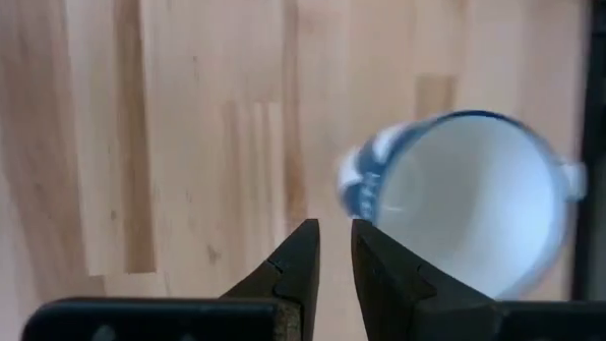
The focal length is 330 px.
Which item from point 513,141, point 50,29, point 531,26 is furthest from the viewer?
point 531,26

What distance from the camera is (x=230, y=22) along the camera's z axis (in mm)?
214

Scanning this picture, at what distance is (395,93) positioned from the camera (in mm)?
230

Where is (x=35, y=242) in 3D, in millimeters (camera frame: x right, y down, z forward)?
(-172, 47, 212)

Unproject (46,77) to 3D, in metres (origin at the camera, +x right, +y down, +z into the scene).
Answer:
(-0.158, -0.057, 0.205)

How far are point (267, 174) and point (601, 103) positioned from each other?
0.259m

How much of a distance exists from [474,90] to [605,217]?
152mm

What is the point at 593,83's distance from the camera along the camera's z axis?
0.802 ft

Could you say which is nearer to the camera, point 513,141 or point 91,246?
point 513,141

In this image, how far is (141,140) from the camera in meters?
0.214

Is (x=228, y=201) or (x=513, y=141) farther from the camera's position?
(x=228, y=201)

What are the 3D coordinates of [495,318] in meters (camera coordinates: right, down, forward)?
(0.022, 0.017, 0.037)

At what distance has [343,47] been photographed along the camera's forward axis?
0.733ft

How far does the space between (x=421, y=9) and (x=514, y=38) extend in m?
0.074

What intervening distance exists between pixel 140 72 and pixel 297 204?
13.2 centimetres

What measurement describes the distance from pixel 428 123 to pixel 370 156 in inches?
1.11

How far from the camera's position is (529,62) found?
0.783 ft

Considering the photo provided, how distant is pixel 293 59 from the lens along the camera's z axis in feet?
0.724

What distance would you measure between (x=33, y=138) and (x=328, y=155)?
18.8cm

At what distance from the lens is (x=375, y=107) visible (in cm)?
22.9

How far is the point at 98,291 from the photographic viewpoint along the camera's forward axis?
0.719ft

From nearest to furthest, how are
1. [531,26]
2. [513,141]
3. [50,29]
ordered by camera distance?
[513,141] < [50,29] < [531,26]
